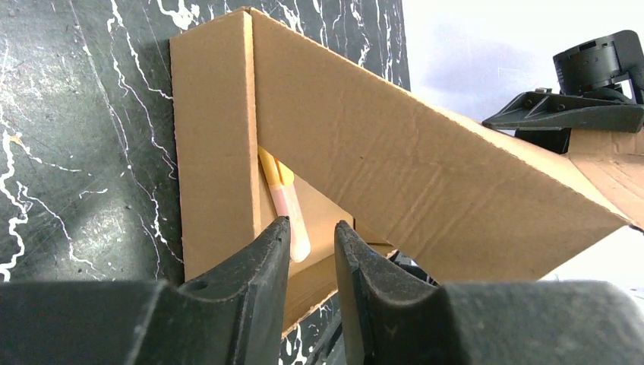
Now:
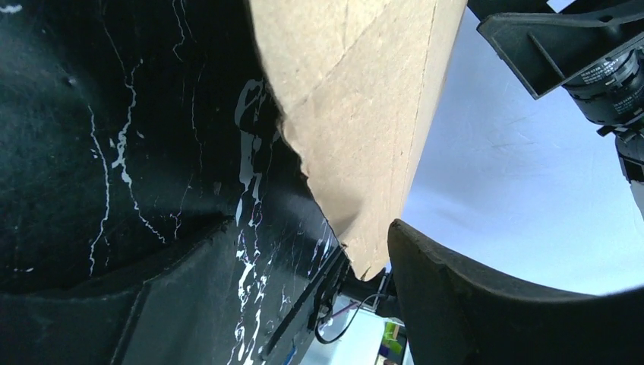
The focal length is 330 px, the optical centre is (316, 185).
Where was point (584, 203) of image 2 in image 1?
hidden
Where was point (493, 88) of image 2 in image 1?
[487, 76]
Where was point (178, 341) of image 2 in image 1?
on the gripper
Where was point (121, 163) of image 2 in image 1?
[159, 234]
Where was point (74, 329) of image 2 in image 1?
on the gripper
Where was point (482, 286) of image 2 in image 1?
on the gripper
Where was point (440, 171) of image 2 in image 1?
hidden
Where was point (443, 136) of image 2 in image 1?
hidden
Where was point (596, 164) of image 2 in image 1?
hidden
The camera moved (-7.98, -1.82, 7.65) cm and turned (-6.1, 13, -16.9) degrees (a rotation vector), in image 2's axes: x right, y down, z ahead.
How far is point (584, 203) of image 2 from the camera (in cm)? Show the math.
Same point in image 1: hidden, so can't triangulate
Depth ~ 58.8 cm
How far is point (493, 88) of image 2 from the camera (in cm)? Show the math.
Same point in image 1: (487, 76)
Lens distortion: small
With the camera's turn undone = (487, 76) rotated by (6.1, -13, 16.9) degrees = (432, 90)
Shift in x = 432 - 493 = -61 px
Pixels from centre = 432 - 316 = 116 px
Depth = (focal length * move right - pixels from centre * move ahead) / shift = (330 * (-7.98) - 116 * 7.65) / (-61) = (-2633.4 - 887.4) / (-61) = -3520.8 / (-61) = 57.7 cm
